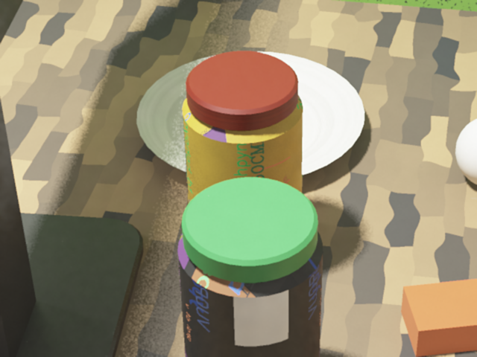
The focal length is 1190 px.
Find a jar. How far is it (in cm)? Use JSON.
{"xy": [250, 271], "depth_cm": 56.4}
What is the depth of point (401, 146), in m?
0.85
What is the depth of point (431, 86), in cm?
90.7
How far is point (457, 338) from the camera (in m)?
0.68
